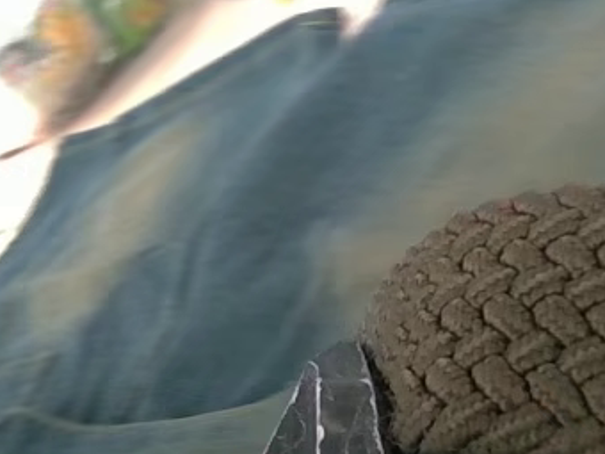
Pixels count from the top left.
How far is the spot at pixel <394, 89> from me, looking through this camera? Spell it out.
twenty-nine centimetres
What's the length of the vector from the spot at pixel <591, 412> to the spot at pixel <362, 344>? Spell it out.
three centimetres
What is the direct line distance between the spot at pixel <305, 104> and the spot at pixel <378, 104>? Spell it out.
five centimetres
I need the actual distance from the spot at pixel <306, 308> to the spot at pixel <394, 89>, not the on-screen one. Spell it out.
eleven centimetres
